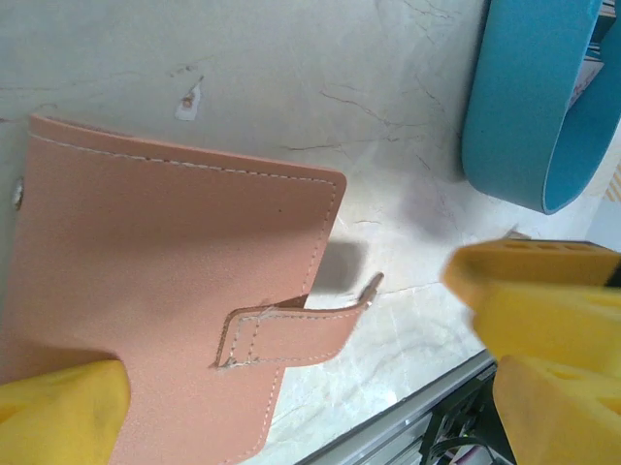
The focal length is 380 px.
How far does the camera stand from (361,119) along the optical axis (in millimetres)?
136

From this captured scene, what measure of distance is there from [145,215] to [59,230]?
0.050ft

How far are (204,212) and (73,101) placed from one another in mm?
34

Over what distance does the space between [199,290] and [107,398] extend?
3.1 centimetres

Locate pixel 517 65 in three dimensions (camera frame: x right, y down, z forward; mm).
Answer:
(82, -65, 146)

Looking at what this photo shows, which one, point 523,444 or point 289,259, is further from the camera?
point 289,259

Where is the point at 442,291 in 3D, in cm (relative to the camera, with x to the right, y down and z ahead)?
(8.8, 3.7, 24.3)

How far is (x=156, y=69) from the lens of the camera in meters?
0.09

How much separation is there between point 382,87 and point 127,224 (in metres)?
0.10

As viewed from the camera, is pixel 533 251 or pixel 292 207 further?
pixel 533 251

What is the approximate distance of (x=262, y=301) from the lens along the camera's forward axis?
10.6 centimetres

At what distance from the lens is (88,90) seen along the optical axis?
7.8cm

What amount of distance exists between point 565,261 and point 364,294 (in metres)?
0.08

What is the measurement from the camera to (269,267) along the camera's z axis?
102mm

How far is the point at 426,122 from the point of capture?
0.535 feet

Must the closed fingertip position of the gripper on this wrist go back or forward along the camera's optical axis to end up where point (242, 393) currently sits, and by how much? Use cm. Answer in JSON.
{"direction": "forward", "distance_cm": 2.5}

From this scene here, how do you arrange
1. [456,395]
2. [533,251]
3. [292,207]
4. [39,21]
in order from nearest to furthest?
[39,21]
[292,207]
[533,251]
[456,395]

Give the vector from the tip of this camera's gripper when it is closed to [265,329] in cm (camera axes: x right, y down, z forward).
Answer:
(-1.2, -0.8, 1.7)

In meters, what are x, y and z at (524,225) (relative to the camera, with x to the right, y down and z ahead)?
(0.180, -0.007, 0.310)

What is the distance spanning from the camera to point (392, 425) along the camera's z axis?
27.1cm

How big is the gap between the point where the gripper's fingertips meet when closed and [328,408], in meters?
0.12

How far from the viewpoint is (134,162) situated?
72 mm

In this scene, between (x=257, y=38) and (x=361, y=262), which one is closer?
(x=257, y=38)

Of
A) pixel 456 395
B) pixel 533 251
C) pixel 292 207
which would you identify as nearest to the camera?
pixel 292 207

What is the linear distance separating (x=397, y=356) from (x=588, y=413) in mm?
175

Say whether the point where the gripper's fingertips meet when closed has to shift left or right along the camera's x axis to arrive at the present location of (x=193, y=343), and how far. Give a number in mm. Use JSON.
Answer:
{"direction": "left", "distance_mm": 30}

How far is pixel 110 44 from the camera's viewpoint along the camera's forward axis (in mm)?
77
